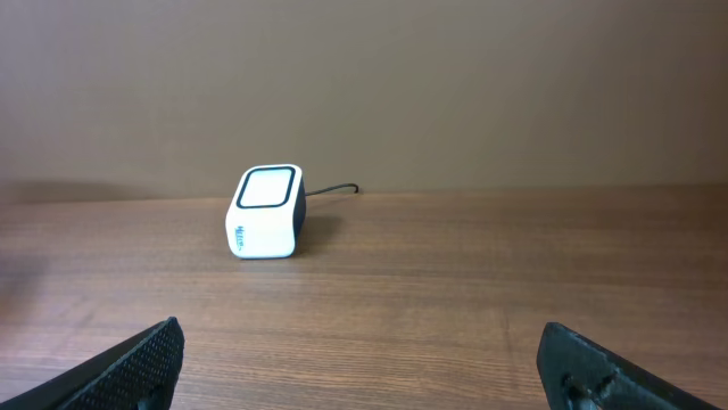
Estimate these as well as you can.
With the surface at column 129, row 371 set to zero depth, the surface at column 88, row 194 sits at 67.0 cm.
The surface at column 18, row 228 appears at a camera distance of 65.2 cm.
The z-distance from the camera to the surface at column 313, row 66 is 56.9 cm.
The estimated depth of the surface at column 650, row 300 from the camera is 35.3 cm.
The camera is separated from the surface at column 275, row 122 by 61.9 cm.
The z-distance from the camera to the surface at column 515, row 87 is 54.0 cm.
